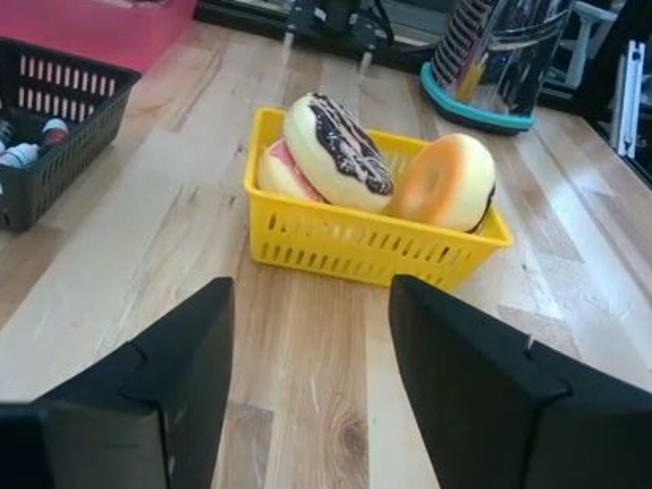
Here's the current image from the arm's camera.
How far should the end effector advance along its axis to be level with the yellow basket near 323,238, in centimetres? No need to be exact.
~17 centimetres
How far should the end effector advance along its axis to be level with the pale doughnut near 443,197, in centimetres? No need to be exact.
~18 centimetres
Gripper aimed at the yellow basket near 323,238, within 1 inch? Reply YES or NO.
NO
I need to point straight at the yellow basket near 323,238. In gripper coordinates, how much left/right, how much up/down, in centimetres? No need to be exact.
2 centimetres right, 6 centimetres down
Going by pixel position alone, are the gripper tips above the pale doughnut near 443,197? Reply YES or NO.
NO
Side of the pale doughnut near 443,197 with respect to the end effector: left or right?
right
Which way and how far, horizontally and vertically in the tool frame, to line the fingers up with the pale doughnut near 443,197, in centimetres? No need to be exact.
9 centimetres right, 4 centimetres down
